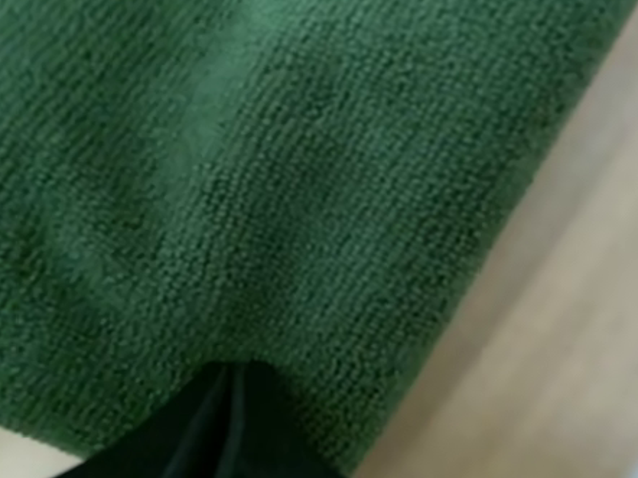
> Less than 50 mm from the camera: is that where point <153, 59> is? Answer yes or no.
no
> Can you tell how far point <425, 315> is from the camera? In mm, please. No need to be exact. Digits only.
104
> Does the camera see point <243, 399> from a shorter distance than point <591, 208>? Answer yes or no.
yes
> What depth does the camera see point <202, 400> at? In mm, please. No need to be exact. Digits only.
92
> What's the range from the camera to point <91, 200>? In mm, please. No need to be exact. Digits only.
108
